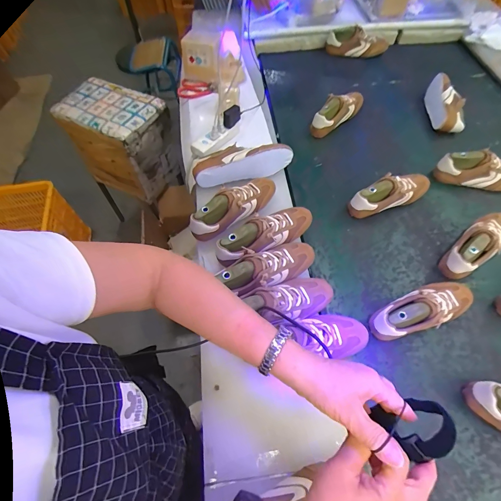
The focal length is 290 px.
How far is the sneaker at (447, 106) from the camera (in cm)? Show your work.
Edge pixels: (443, 72), (444, 132)
Actual span across the view ≈ 19.4 cm
Span in the image = √((444 − 443)² + (132 − 72)²) = 60 px
Depth = focal length × actual span ÷ span in the image = 290 × 19.4 ÷ 60 = 93.8 cm
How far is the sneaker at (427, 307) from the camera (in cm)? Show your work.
Edge pixels: (373, 335), (468, 287)
Actual span across the view ≈ 22.2 cm
Span in the image = √((468 − 373)² + (335 − 287)²) = 106 px
Depth = focal length × actual span ÷ span in the image = 290 × 22.2 ÷ 106 = 60.7 cm
